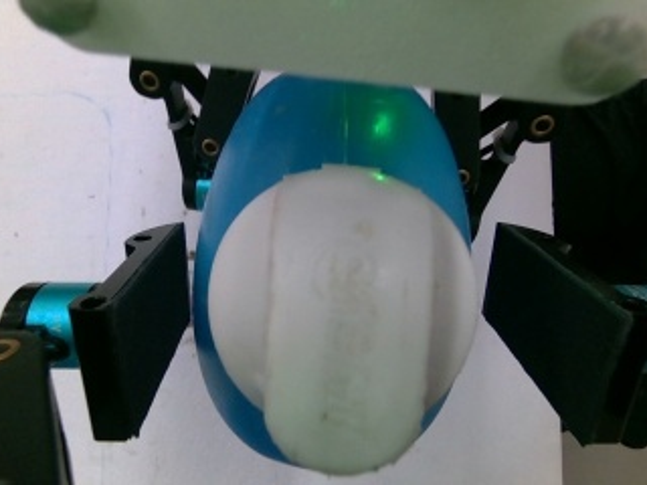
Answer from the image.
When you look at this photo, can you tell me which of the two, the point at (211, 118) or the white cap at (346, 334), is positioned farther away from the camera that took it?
The point at (211, 118).
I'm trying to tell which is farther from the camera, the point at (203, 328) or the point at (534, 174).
The point at (534, 174).
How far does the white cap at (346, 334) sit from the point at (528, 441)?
Roughly 282 mm.
